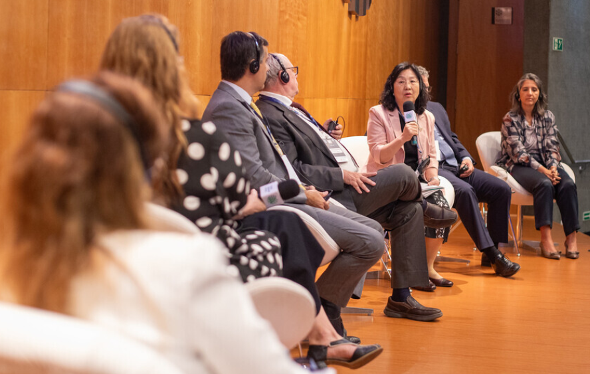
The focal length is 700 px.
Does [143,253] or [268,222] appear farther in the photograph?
[268,222]

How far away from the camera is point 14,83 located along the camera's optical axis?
9.41 feet

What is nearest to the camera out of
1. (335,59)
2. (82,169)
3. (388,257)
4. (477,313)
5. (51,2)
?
(82,169)

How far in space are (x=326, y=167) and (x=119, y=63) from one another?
182 cm

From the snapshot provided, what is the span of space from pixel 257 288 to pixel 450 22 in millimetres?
8921

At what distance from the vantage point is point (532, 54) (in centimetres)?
795

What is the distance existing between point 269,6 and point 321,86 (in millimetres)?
1180

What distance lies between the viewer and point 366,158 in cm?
468

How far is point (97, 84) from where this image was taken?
0.98 metres

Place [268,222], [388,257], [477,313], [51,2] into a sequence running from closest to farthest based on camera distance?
1. [268,222]
2. [51,2]
3. [477,313]
4. [388,257]

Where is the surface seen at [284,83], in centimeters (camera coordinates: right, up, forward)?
(-6, 53, 360)

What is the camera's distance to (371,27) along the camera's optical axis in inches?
294

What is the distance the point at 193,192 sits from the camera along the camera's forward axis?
6.65ft

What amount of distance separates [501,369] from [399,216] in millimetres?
1034

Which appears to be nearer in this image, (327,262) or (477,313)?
(327,262)

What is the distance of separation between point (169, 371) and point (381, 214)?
9.77 feet

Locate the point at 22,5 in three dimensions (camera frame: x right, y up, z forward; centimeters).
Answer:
(-112, 75, 285)

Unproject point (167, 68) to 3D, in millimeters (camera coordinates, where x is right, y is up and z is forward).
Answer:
(-328, 305, 1781)

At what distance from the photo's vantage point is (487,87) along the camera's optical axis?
9.81 m

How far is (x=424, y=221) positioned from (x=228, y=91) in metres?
1.82

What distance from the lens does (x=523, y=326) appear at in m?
3.74

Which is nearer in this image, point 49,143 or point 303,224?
point 49,143

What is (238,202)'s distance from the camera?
2142 mm
